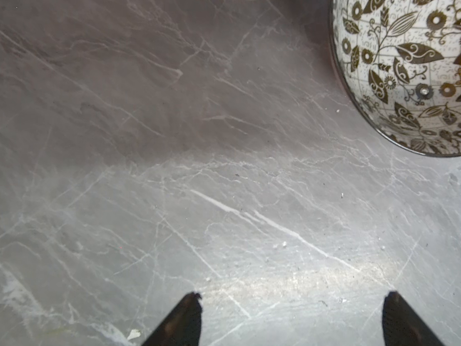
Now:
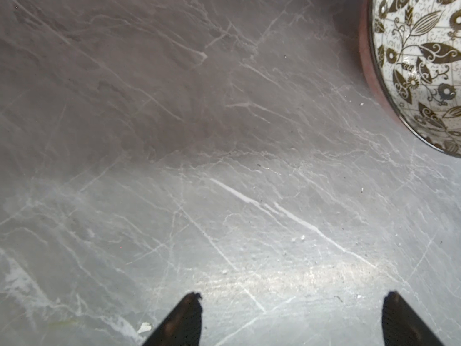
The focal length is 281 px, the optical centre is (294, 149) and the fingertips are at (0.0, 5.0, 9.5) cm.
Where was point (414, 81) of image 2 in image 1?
[390, 82]
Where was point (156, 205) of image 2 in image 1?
[140, 217]
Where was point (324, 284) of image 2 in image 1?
[308, 289]
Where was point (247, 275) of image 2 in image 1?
[231, 282]
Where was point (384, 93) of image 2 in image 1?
[350, 98]
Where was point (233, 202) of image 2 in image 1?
[214, 212]
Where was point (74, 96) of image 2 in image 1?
[59, 118]
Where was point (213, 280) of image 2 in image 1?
[198, 287]
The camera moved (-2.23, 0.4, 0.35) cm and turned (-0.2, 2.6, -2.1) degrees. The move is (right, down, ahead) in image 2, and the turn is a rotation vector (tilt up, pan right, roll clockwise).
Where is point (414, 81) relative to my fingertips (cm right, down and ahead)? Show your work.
Same point in image 1: (390, 82)
Lens distortion: small
With the camera's turn undone = (390, 82) rotated by (0.2, -2.6, 2.1) degrees = (378, 85)
Shift in x = 378 - 414 = -36 px
Pixels from centre = 378 - 294 = 84 px
Depth = (focal length * move right - pixels from centre * move ahead) / shift = (281 * (-2.23) - 84 * 0.35) / (-36) = (-626.63 - 29.4) / (-36) = -656.03 / (-36) = 18.2 cm
Right of the camera ~ 7.8 cm
Down from the camera ~ -4.1 cm
Offset = (right, down, depth) - fingertips = (7.8, -4.1, 18.2) - (0.0, 5.0, 9.5) = (7.8, -9.1, 8.7) cm
Would the fingertips close on that exact spot? no
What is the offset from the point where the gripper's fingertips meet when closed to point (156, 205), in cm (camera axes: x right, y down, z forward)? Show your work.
Same point in image 1: (140, 217)
Lens distortion: small
With the camera's turn undone = (140, 217) rotated by (0.2, -2.6, 2.1) degrees = (121, 212)
Shift in x = 121 - 156 = -35 px
Pixels from centre = 121 - 294 = -173 px
Depth = (focal length * move right - pixels from centre * move ahead) / shift = (281 * (-2.23) - (-173) * 0.35) / (-35) = (-626.63 - (-60.55)) / (-35) = -566.08 / (-35) = 16.2 cm
Right of the camera ~ -7.9 cm
Down from the camera ~ 3.0 cm
Offset = (right, down, depth) - fingertips = (-7.9, 3.0, 16.2) - (0.0, 5.0, 9.5) = (-7.9, -2.0, 6.7) cm
Would the fingertips close on that exact spot? no
